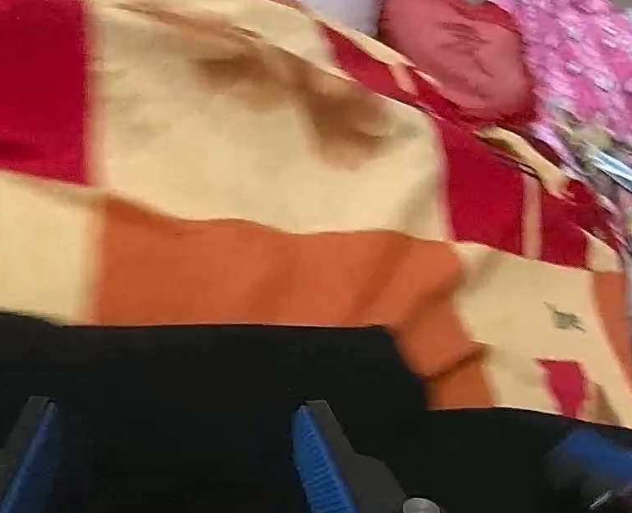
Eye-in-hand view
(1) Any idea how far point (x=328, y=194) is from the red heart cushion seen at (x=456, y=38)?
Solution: Approx. 75.9 cm.
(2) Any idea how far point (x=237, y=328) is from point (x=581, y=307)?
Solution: Approx. 42.8 cm.
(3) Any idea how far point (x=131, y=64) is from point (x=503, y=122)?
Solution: Approx. 84.7 cm.
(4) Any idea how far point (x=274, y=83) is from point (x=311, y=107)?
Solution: Approx. 2.9 cm.
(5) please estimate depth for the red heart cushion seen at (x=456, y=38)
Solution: Approx. 91.2 cm.
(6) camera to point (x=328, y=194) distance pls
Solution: Approx. 31.9 cm.
